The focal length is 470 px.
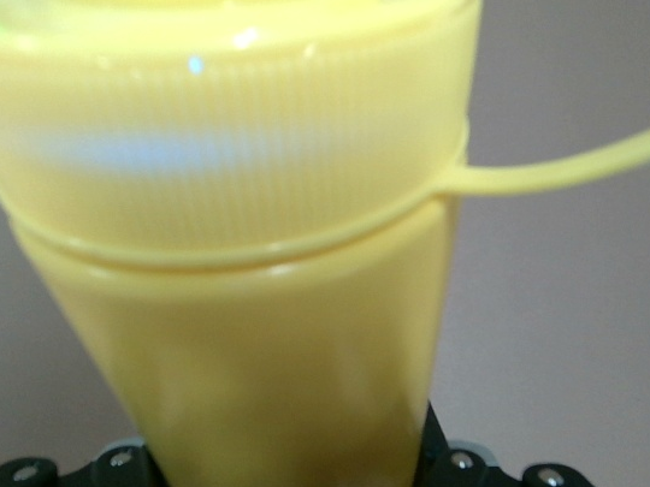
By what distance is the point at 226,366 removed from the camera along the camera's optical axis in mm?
79

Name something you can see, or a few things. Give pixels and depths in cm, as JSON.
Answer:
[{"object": "yellow squeeze bottle", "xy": [243, 241], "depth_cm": 7.3}]

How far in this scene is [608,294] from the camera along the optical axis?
1.162ft

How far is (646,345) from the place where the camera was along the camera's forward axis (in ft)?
1.133

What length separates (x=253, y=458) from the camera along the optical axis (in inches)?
3.58

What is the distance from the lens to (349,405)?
0.091 metres

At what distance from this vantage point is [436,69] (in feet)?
0.918

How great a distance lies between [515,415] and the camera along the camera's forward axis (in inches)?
13.47

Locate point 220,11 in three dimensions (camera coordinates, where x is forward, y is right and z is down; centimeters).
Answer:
(8.4, -1.9, -4.2)

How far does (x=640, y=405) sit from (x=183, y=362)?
38.1 cm

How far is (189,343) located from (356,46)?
56 millimetres

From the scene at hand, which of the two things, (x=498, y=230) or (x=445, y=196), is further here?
(x=498, y=230)

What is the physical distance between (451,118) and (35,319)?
1.164 ft

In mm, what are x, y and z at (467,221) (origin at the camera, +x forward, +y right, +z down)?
(371, 115, -17)

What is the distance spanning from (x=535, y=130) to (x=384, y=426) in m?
0.352

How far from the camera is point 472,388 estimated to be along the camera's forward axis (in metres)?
0.348

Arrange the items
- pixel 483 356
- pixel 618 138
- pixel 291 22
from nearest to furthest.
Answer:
pixel 291 22
pixel 483 356
pixel 618 138

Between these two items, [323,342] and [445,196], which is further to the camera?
[445,196]
